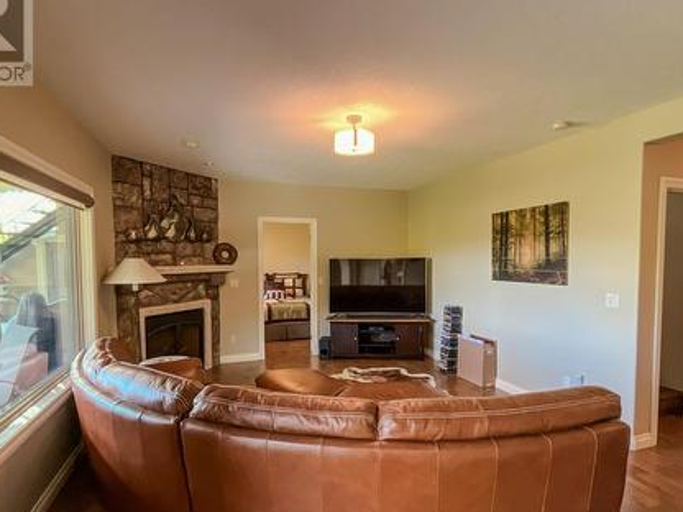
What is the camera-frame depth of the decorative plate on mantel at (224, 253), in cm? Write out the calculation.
Edge pixels: (211, 253), (238, 253)
Actual size across the view ≈ 35.9 cm
Apparent size = 238 - 211 = 27 px
Focal length ≈ 430 px
Distance from the camera = focal length × actual size / apparent size = 430 × 35.9 / 27 = 571.7 cm
